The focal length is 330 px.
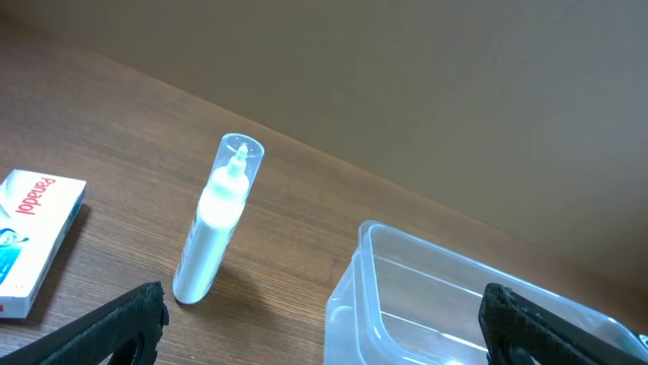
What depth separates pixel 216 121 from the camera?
53.6cm

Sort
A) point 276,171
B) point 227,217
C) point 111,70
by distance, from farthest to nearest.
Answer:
point 111,70
point 276,171
point 227,217

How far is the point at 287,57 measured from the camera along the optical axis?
1.755 ft

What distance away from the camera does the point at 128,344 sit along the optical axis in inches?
3.19

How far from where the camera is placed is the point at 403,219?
0.54 meters

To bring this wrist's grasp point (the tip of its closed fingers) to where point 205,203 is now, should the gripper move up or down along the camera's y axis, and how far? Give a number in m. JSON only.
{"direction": "up", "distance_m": 0.020}

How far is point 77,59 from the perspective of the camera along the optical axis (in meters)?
0.50

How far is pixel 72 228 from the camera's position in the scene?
269 mm

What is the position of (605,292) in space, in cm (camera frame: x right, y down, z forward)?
(57.7, 22.4, 66.8)

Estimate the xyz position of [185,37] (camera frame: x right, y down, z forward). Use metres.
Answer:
(-0.225, -0.236, 0.526)

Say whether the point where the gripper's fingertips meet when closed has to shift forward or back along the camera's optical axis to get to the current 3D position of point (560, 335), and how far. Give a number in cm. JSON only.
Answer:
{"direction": "back", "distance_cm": 3.0}

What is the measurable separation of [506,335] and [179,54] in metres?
0.60

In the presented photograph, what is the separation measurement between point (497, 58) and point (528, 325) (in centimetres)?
55.2

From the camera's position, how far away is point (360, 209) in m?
0.51

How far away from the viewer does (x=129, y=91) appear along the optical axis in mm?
489

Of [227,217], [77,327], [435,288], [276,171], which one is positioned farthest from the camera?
[276,171]

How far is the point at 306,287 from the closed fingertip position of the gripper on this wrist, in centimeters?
24.4

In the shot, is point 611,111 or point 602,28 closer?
point 602,28

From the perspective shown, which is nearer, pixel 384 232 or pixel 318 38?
pixel 384 232

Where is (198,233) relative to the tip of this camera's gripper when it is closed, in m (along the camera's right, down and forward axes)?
(-0.084, 0.000, 0.125)

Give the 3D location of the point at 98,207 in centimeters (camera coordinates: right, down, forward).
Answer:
(-20.7, 2.2, 29.8)

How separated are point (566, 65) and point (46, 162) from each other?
707 millimetres

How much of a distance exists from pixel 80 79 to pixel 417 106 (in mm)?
516

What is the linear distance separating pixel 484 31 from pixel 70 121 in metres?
0.58

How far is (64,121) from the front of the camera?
0.37m

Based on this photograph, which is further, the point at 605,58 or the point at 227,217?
the point at 605,58

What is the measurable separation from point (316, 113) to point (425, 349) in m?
0.40
